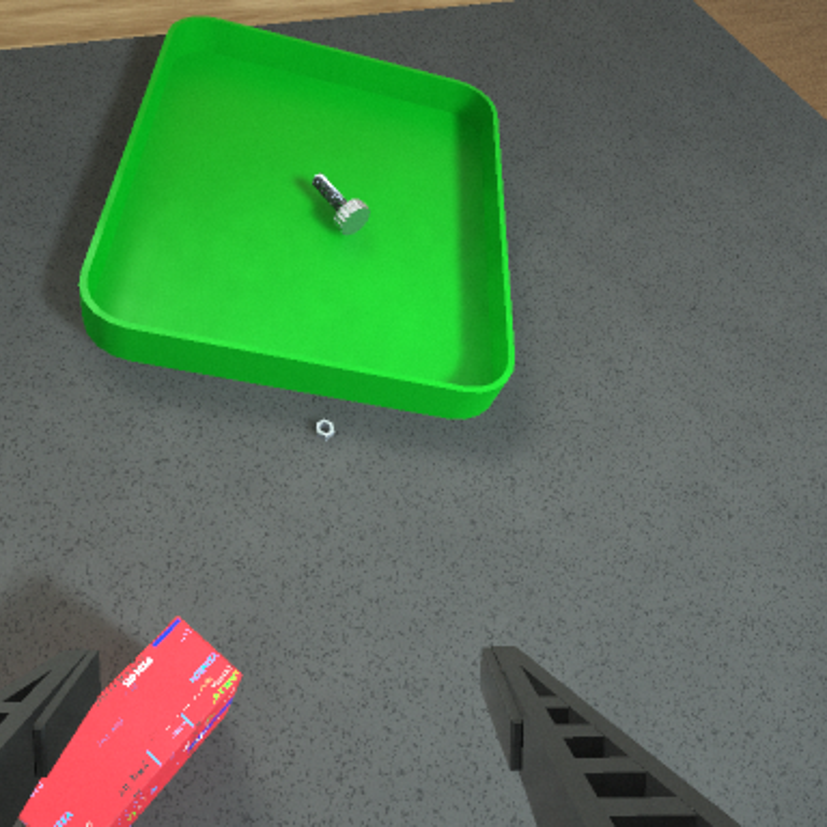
Is the bolt @ (349, 214) still farther away than 60 cm along the line the tool tip is pointing? (yes/no) -> No
left shift needed to align gripper with the bolt @ (349, 214)? (yes/no) -> No
I need the approach-axis distance from the fingertips to the tray @ (276, 246). -> 36.4 cm
Is the tray @ (276, 246) rightward of where the gripper currently is? (yes/no) -> No
Looking at the image, how far left or right of the fingertips is the box @ (136, 733)? -> 6.0 cm left
distance camera the box @ (136, 733) -> 25.3 cm
gripper-frame offset to the spot at pixel (153, 418)? -> 9.2 cm left, 1.0 cm up and 26.7 cm forward
Which side would I find the spot at pixel (108, 401) on relative to my fingers, left or right? -> Left
